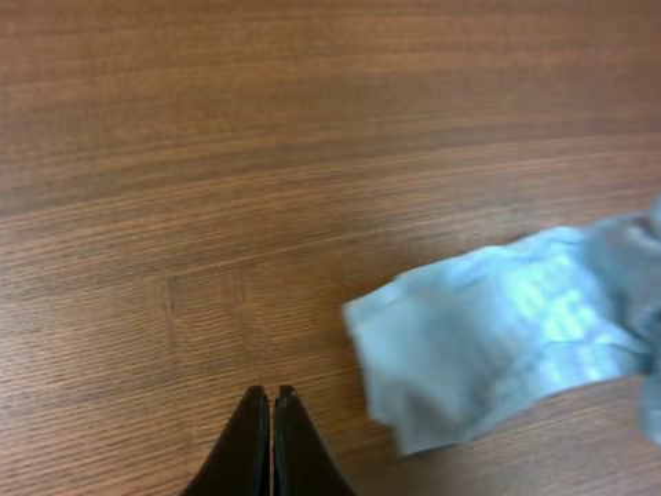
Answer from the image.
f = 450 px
Robot self-check: advance 6.1 centimetres in gripper direction; still short of the cloth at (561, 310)? Reply YES or NO.
Answer: YES
How far do I need to slide sideways to line up with the cloth? Give it in centimeters.
Answer: That's 13.4 centimetres right.
